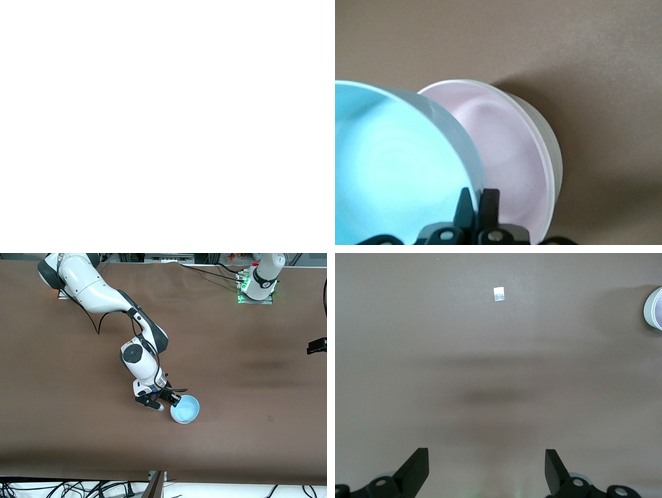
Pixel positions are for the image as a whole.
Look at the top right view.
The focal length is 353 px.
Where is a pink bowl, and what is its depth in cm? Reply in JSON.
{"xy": [503, 136], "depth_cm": 25.3}
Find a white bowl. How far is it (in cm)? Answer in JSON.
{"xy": [549, 145], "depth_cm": 22.0}
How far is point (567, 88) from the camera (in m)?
0.232
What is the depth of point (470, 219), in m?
0.131
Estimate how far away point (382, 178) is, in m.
0.199
